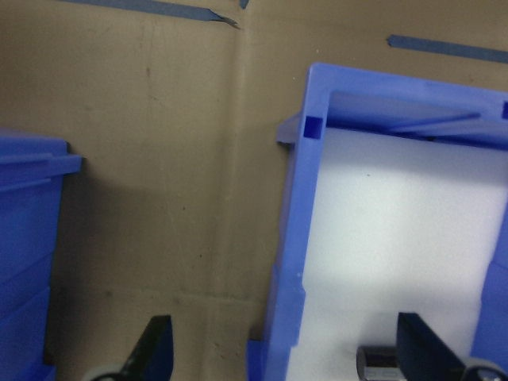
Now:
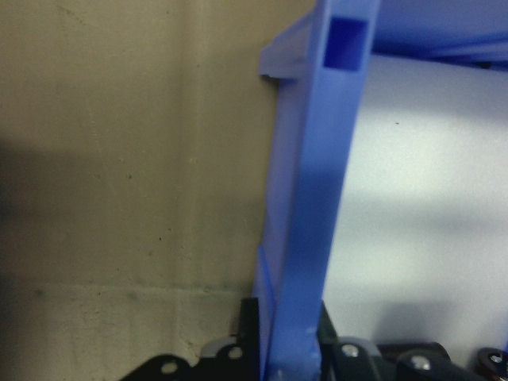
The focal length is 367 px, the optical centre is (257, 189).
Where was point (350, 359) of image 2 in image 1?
on the gripper
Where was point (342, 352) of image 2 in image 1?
on the gripper
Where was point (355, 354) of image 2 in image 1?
on the gripper
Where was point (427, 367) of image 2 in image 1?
on the gripper
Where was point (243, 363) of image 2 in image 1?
on the gripper
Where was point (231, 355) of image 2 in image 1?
on the gripper
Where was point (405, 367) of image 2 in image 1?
on the gripper
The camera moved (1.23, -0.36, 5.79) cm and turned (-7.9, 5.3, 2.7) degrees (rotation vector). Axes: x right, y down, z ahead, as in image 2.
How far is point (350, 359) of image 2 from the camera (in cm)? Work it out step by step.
Same point in image 1: it moves with the camera, so can't triangulate
Depth by eye ≈ 10.8 cm
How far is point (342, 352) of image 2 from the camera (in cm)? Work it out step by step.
Same point in image 1: it moves with the camera, so can't triangulate
Depth by eye ≈ 11.1 cm
